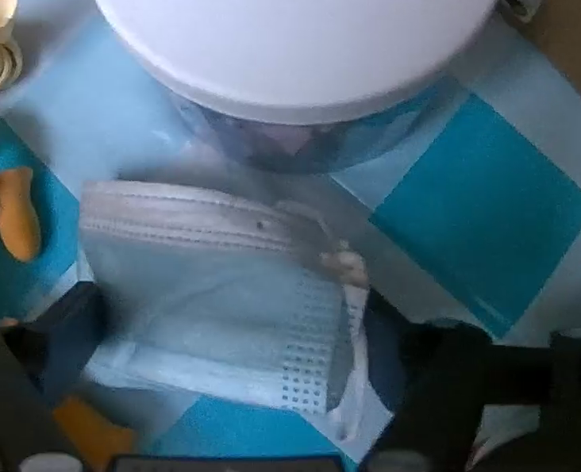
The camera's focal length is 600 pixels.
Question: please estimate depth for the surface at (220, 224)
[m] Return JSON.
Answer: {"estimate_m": 0.131}

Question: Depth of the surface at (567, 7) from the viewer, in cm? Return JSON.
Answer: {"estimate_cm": 14.4}

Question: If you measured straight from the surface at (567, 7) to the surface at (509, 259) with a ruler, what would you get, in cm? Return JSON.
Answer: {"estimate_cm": 7.5}

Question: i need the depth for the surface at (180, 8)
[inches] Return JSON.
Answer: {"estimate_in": 4.3}

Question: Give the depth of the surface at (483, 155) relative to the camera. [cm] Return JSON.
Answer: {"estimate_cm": 17.3}

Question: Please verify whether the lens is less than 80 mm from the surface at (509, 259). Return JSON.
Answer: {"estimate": false}

